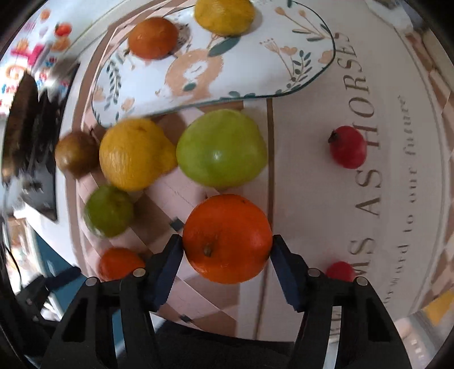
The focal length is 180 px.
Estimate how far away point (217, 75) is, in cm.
13.2
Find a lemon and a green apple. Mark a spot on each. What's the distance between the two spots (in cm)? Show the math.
Lemon: at (136, 153), depth ≈ 10.9 cm
Green apple: at (221, 151), depth ≈ 9.3 cm
Gap across the image ≈ 6.1 cm
Depth gap = 10.9 − 9.3 = 1.6 cm
Straight-line distance = √(gap across the image² + depth gap²) = √(6.1² + 1.6²) = 6.3 cm
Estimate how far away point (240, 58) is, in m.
0.126
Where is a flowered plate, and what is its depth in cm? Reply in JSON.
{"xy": [220, 59], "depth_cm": 13.1}
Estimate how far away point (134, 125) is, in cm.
10.9
